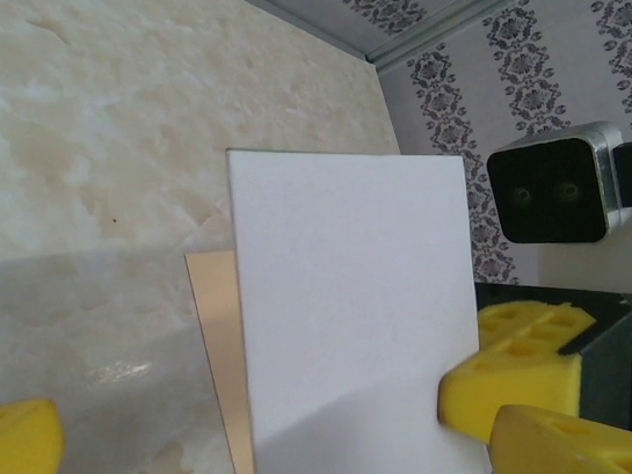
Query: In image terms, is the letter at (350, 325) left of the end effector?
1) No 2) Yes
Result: 1
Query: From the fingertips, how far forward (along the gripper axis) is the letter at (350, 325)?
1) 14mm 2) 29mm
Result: 2
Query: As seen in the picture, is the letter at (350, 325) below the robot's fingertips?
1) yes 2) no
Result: 2
